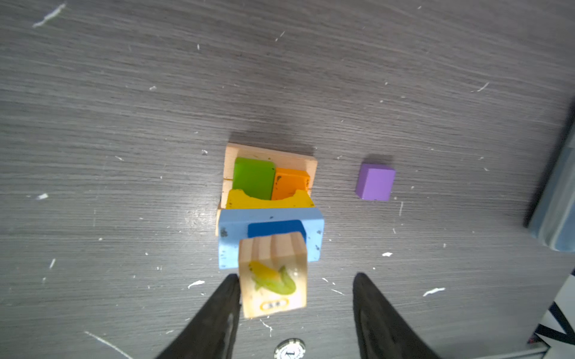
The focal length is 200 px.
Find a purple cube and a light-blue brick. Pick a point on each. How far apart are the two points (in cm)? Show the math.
Purple cube: at (375, 183), depth ≈ 18.8 cm
Light-blue brick: at (267, 217), depth ≈ 11.5 cm
Offset across the image ≈ 9.2 cm
Depth offset = 18.8 - 11.5 = 7.3 cm
Straight-line distance = √(offset across the image² + depth offset²) = √(9.2² + 7.3²) = 11.7 cm
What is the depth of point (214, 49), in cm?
14.4
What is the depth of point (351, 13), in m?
0.155
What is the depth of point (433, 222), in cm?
23.9
